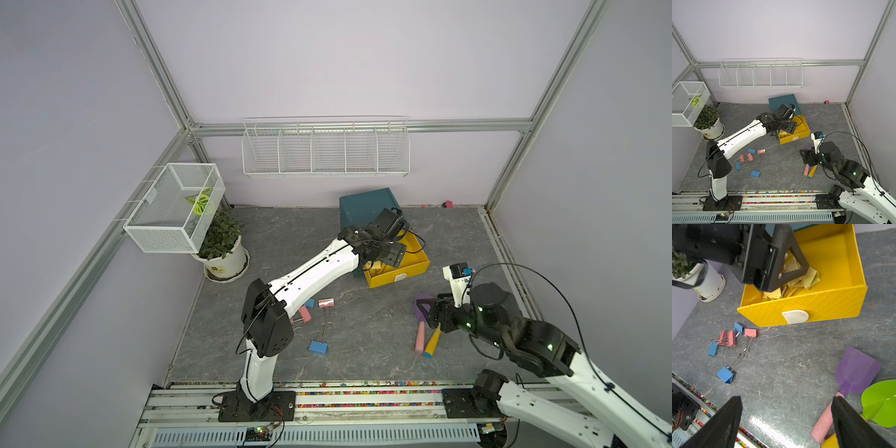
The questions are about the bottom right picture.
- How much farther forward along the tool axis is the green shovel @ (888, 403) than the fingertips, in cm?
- Approximately 10.4 cm.
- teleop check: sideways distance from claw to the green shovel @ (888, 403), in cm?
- Close to 20.5 cm right.
